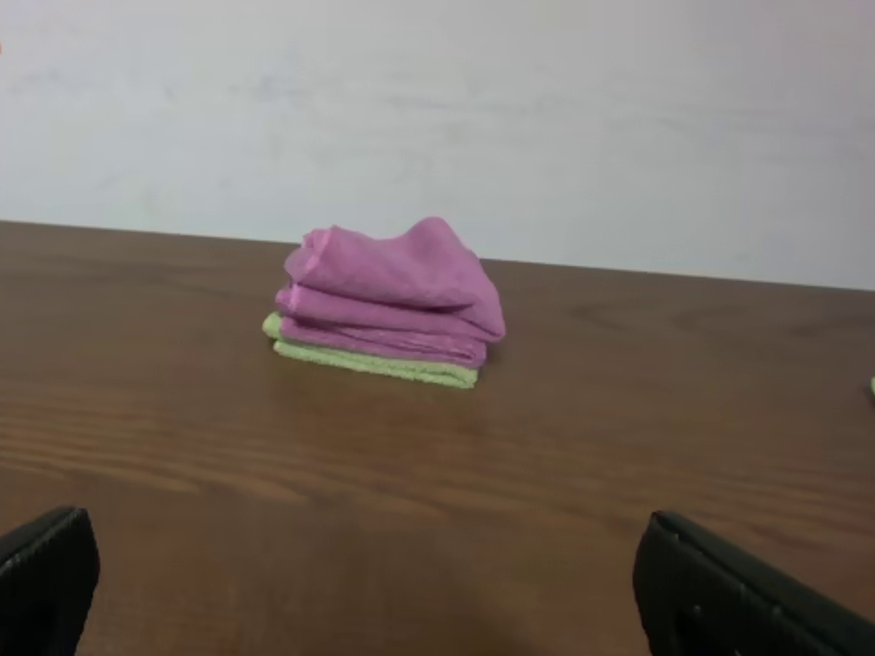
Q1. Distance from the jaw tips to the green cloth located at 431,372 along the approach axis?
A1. The green cloth located at 431,372: 29.1 centimeters.

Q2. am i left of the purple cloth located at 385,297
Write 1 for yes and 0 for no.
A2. 1

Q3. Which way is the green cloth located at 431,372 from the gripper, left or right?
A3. The answer is right.

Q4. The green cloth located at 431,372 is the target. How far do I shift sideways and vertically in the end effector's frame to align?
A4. Aligning the claw with the green cloth located at 431,372 in the gripper frame takes 5.0 centimeters to the right and 13.9 centimeters down.

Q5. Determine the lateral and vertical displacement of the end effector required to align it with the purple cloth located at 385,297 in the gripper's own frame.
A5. You'd move 1.7 centimeters to the right and 8.7 centimeters down.

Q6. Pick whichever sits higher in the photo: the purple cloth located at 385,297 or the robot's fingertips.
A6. The purple cloth located at 385,297 is higher in the photo.

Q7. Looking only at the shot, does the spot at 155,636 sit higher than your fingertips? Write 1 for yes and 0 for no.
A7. 0.

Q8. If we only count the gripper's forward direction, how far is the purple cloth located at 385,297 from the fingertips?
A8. Estimated 30.3 centimeters.

